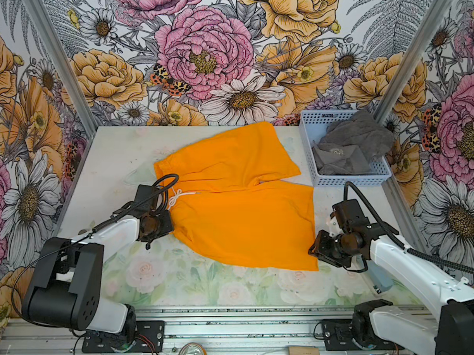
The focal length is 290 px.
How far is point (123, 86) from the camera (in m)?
1.117
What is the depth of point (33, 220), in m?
0.884
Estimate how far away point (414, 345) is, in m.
0.533
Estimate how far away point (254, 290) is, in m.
0.833
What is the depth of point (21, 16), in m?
0.834
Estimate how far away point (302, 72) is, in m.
1.075
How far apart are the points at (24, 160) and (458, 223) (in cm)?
125.3
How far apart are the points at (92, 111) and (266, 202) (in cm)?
79.2
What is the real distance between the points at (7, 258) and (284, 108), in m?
1.036
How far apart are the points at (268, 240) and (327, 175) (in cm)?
30.6
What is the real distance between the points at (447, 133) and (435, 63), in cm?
23.0
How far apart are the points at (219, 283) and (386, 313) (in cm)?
41.7
